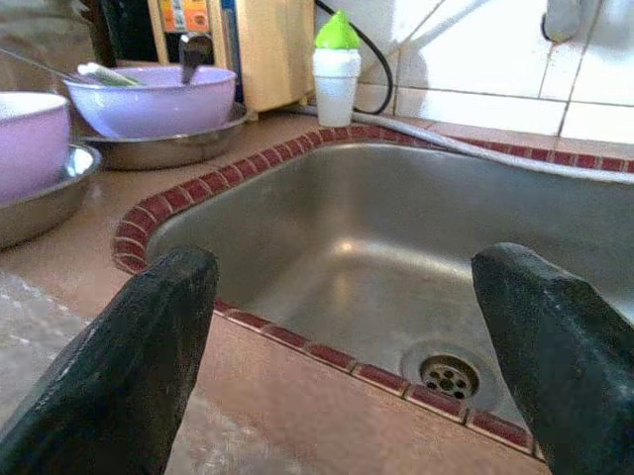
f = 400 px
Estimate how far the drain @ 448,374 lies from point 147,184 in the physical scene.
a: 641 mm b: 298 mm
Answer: b
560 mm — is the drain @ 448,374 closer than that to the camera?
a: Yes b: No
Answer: a
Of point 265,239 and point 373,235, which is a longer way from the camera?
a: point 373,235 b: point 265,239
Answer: a
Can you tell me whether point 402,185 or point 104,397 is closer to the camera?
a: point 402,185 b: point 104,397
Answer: b
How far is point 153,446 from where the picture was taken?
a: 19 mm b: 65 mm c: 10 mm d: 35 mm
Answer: b
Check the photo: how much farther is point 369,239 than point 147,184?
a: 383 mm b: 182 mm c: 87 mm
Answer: b
